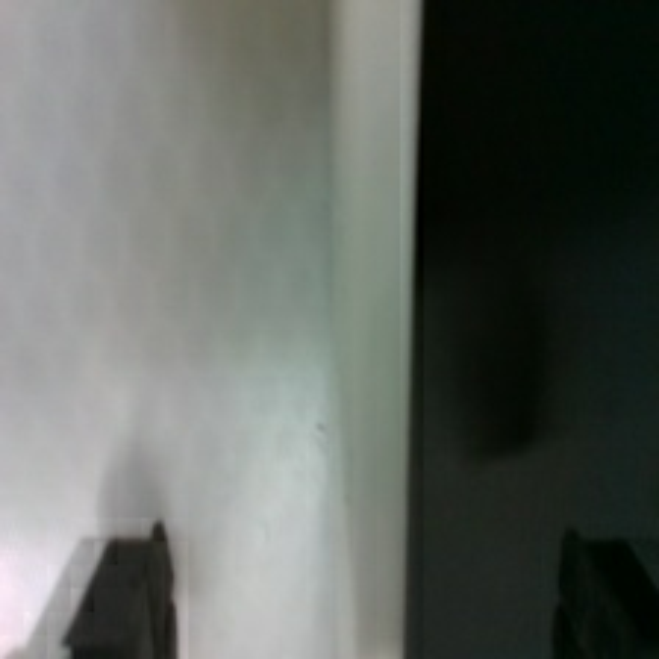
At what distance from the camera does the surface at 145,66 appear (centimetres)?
7.0
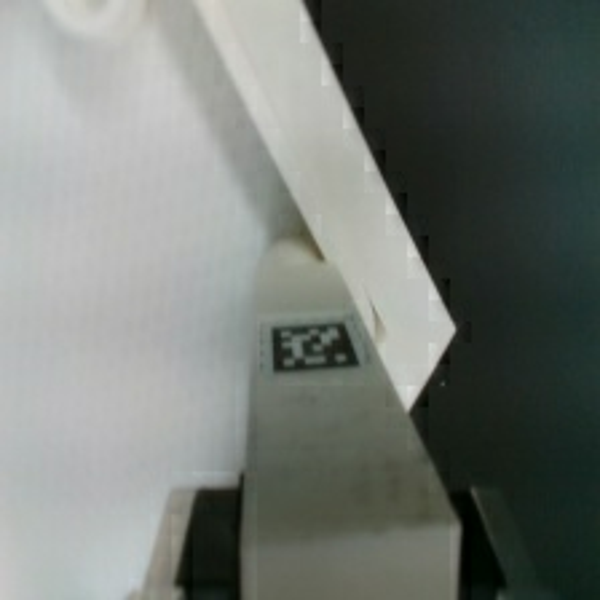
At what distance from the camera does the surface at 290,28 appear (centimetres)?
14.7
